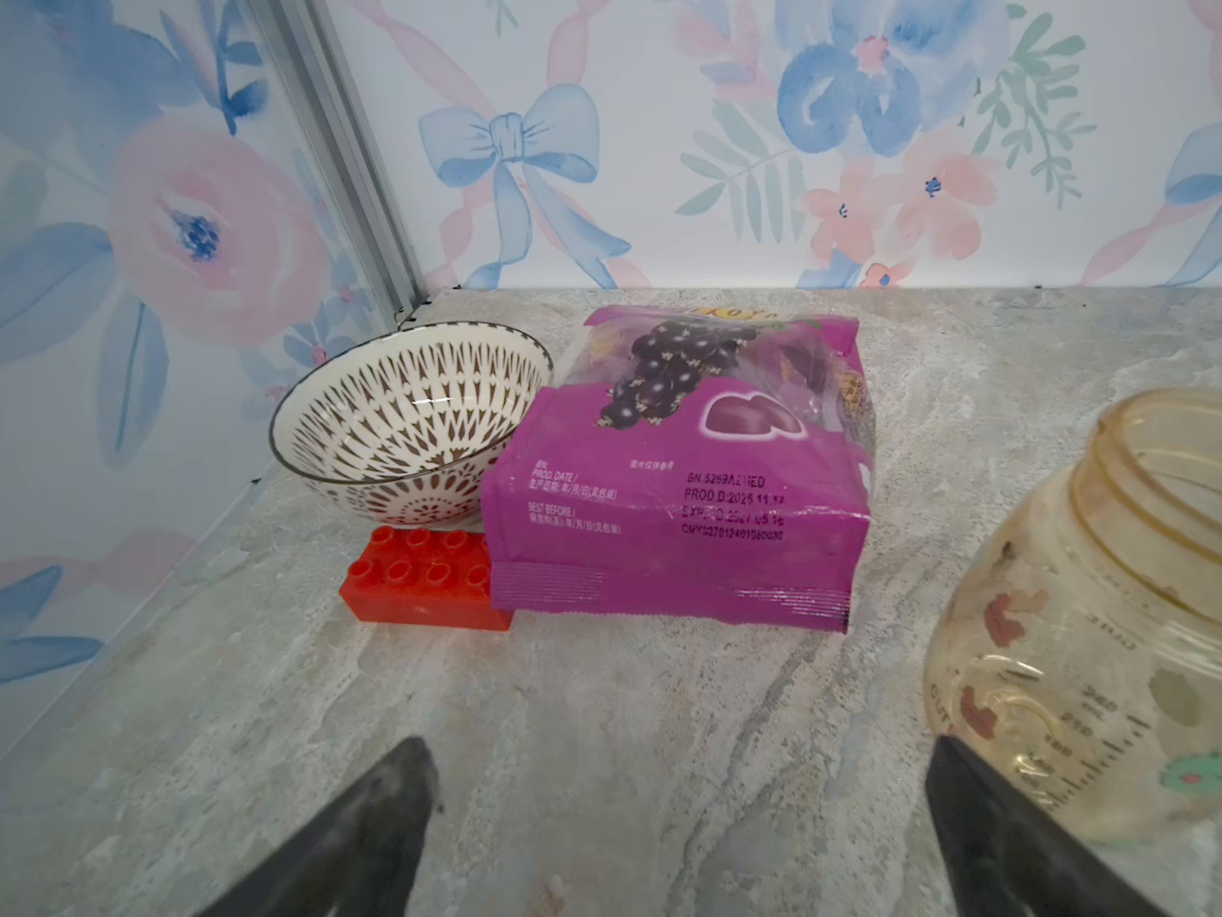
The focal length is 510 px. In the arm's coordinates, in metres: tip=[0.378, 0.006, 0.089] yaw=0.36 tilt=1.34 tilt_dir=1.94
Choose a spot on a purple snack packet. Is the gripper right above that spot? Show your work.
Purple snack packet: at (675, 491)
Where the gripper would land: (697, 882)
Offset right in the image ≈ -0.003 m
Offset up in the image ≈ 0.082 m
Image right, in the arm's axes = (cos(yaw), sin(yaw)) = (cos(0.36), sin(0.36)) = (0.936, 0.352)
Image up, in the arm's axes = (-sin(yaw), cos(yaw)) = (-0.352, 0.936)
Move = offset right · image right + offset up · image up = -0.003 · (0.936, 0.352) + 0.082 · (-0.352, 0.936) = (-0.032, 0.076) m
New position = tip + move = (0.378, 0.006) + (-0.032, 0.076) = (0.346, 0.082) m
Distance to move = √((-0.032)² + 0.076²) = 0.082 m
Lined up (within 0.02 m)? 0.082 ≥ 0.02, so no
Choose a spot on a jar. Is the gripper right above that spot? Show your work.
Jar: at (1159, 635)
Where the gripper would land: (697, 882)
Offset right in the image ≈ 0.098 m
Offset up in the image ≈ 0.019 m
Image right, in the arm's axes = (cos(yaw), sin(yaw)) = (cos(0.36), sin(0.36)) = (0.936, 0.352)
Image up, in the arm's axes = (-sin(yaw), cos(yaw)) = (-0.352, 0.936)
Move = offset right · image right + offset up · image up = 0.098 · (0.936, 0.352) + 0.019 · (-0.352, 0.936) = (0.085, 0.052) m
New position = tip + move = (0.378, 0.006) + (0.085, 0.052) = (0.463, 0.058) m
Distance to move = √(0.085² + 0.052²) = 0.100 m
Lined up (within 0.02 m)? 0.100 ≥ 0.02, so no
